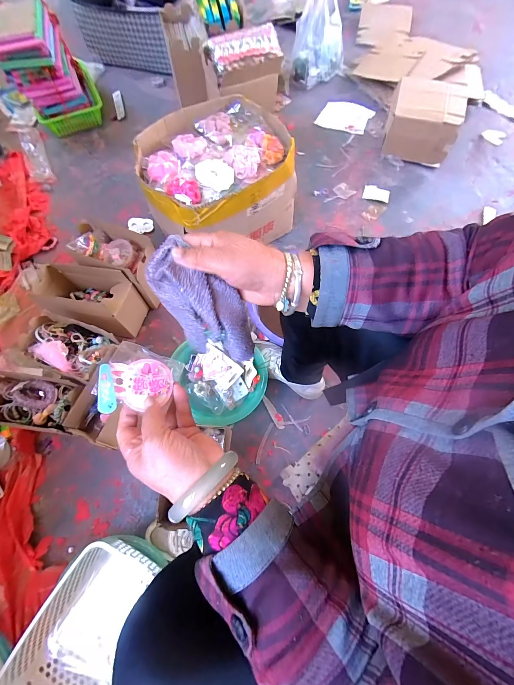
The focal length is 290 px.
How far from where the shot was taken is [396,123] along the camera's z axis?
3.528 feet

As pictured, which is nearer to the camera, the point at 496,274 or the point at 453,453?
the point at 453,453

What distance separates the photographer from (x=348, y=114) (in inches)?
50.11

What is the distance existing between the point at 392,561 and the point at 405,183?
1.267m

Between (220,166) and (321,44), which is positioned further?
(321,44)

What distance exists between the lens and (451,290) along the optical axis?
306 millimetres

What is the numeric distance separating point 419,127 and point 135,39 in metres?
1.258

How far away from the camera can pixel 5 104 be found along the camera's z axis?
129.6cm

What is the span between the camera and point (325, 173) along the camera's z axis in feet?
3.760

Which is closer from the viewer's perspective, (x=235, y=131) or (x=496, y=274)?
(x=496, y=274)

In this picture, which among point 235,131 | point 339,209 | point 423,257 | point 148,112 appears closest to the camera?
point 423,257

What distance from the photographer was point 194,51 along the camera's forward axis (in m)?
1.089

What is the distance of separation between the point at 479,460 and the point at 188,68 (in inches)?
56.95

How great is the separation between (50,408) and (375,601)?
664 millimetres

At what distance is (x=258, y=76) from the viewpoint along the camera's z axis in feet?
3.637

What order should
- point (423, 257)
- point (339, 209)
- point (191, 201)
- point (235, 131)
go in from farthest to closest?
point (339, 209), point (235, 131), point (191, 201), point (423, 257)

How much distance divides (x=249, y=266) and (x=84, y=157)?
128.9cm

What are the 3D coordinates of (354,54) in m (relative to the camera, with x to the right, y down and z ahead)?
(0.439, -1.302, 1.425)

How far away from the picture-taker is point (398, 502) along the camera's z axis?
189 mm

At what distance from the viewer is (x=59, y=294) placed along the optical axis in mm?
768

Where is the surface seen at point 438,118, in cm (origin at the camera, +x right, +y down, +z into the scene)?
(62.0, -76.2, 106.5)

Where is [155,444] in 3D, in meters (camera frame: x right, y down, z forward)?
(-0.085, 0.087, 0.238)

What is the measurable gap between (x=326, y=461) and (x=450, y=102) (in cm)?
130.5
